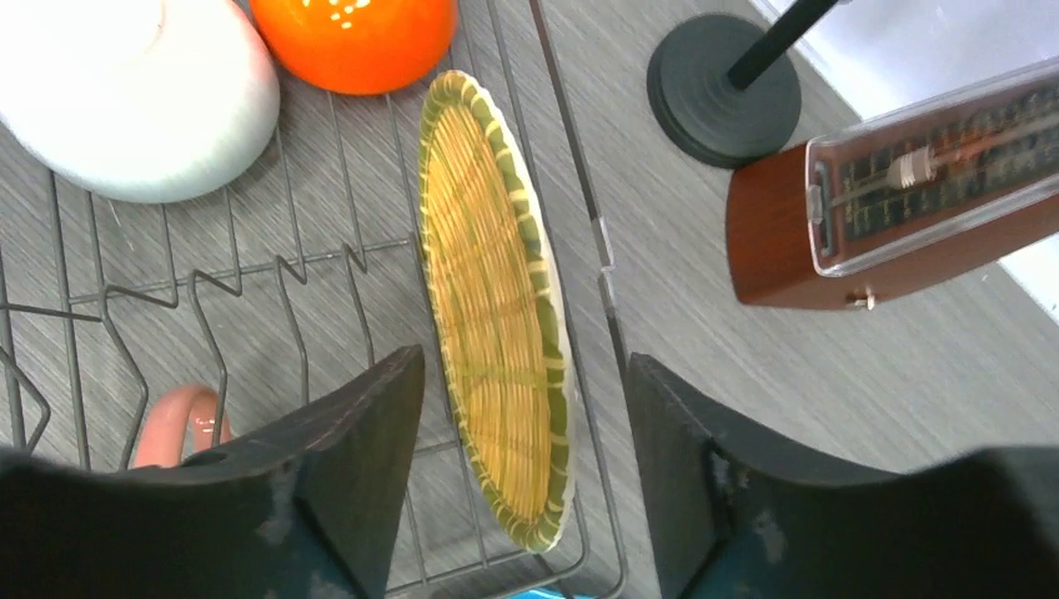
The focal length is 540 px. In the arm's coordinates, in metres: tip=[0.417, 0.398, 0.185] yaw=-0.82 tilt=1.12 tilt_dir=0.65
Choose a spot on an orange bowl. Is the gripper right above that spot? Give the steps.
Orange bowl: pixel (362, 46)
Spot straight below the gripper: (468, 395)
Offset right in the picture: about -0.063 m
Offset up in the picture: about 0.167 m
Picture right, in the arm's axes = (cos(yaw), sin(yaw)) = (cos(-0.82), sin(-0.82)) = (0.682, -0.731)
Picture up, in the arm's axes = (-sin(yaw), cos(yaw)) = (0.731, 0.682)
Move = offset right * picture right + offset up * picture up = -0.063 * (0.682, -0.731) + 0.167 * (0.731, 0.682) = (0.079, 0.160) m
Target = tip + move = (0.417, 0.398) + (0.079, 0.160) = (0.496, 0.558) m
Length of the move = sqrt(0.079^2 + 0.160^2) = 0.178 m
Lined up (within 0.02 m)? 0.178 >= 0.02, so no
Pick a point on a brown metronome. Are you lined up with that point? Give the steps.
Brown metronome: pixel (902, 200)
Spot straight below the gripper: (468, 395)
Offset right in the picture: about 0.194 m
Offset up in the picture: about 0.089 m
Picture right, in the arm's axes = (cos(yaw), sin(yaw)) = (cos(-0.82), sin(-0.82)) = (0.682, -0.731)
Picture up, in the arm's axes = (-sin(yaw), cos(yaw)) = (0.731, 0.682)
Move = offset right * picture right + offset up * picture up = 0.194 * (0.682, -0.731) + 0.089 * (0.731, 0.682) = (0.197, -0.081) m
Target = tip + move = (0.417, 0.398) + (0.197, -0.081) = (0.614, 0.317) m
Length of the move = sqrt(0.197^2 + (-0.081)^2) = 0.213 m
Lined up (within 0.02 m)? 0.213 >= 0.02, so no
